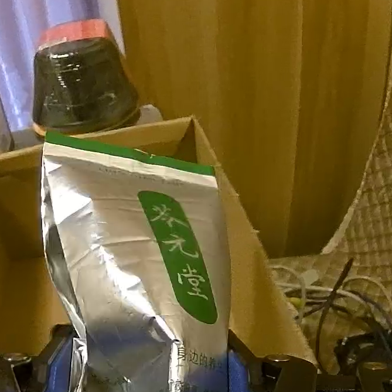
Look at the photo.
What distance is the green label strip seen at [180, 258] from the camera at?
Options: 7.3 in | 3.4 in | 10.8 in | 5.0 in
5.0 in

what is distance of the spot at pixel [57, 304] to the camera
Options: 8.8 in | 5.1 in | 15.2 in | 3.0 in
15.2 in

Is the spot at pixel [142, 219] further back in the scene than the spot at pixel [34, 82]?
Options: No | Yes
No

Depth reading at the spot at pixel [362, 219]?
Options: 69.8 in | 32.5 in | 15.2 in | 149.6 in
32.5 in

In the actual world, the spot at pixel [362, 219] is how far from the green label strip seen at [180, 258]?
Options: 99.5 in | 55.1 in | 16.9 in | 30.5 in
30.5 in

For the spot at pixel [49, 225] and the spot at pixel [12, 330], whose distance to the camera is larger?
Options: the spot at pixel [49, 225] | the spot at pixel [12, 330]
the spot at pixel [12, 330]

